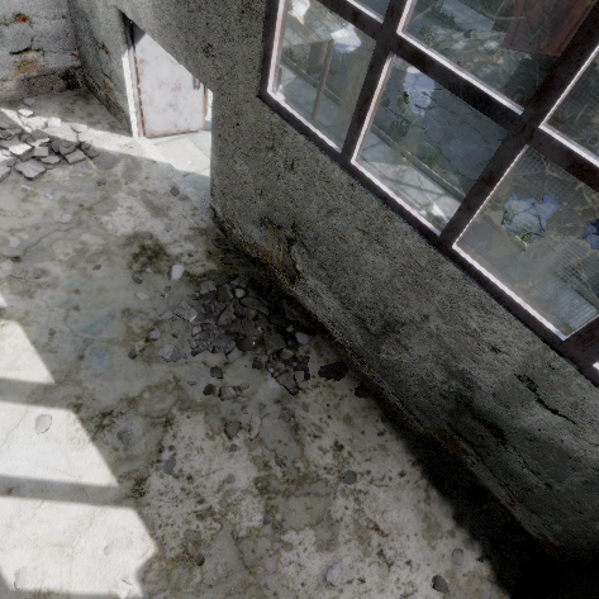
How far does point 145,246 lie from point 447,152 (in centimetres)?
743

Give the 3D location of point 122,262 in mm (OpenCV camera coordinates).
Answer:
(-2547, -547, 6003)

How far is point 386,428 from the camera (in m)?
5.32

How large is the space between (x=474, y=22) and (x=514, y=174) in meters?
10.5

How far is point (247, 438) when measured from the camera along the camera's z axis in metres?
4.94

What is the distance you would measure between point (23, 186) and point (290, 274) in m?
4.42

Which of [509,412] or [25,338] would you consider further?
[25,338]

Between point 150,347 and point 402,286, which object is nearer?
point 402,286

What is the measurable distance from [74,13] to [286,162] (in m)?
5.50

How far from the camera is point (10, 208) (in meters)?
6.17

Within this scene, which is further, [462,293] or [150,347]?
[150,347]

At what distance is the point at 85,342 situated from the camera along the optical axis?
5239 mm

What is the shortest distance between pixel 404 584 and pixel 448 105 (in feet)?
37.2

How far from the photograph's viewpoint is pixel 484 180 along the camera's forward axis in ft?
9.82

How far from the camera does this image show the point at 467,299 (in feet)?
11.8

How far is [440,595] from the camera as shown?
4387 millimetres

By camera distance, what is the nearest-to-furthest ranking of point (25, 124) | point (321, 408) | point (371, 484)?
point (371, 484) < point (321, 408) < point (25, 124)

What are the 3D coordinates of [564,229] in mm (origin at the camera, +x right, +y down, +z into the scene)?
(6023, -1592, 8826)

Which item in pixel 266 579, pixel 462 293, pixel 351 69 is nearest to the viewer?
pixel 462 293

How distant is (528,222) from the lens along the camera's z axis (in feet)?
28.7

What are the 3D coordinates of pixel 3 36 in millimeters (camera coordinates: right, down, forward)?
(-4838, -4337, 6763)

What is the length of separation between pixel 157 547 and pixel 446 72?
4977 millimetres

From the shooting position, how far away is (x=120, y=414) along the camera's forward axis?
4.84 metres
